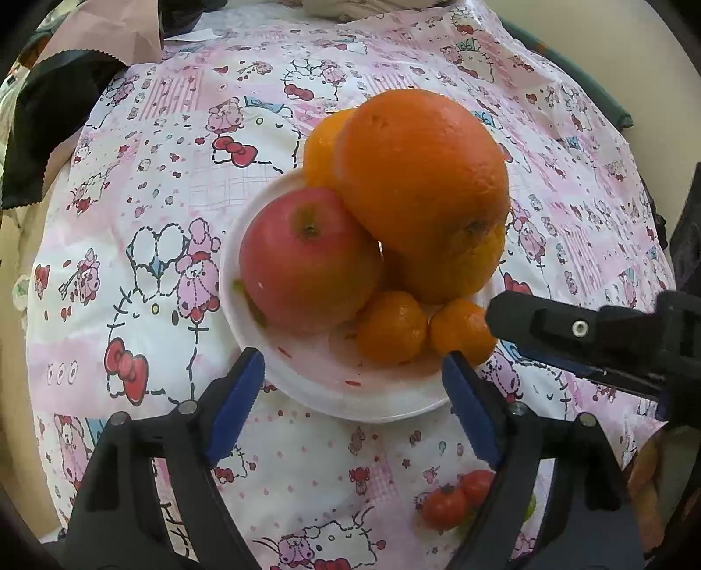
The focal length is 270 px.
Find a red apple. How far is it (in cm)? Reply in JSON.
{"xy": [306, 258], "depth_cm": 12.2}
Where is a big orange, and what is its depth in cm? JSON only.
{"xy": [421, 175], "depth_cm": 7.8}
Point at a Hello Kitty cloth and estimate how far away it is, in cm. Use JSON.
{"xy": [175, 219], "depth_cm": 17.7}
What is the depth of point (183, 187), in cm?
18.9
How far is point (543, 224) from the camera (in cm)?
26.2
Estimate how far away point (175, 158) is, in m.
0.198
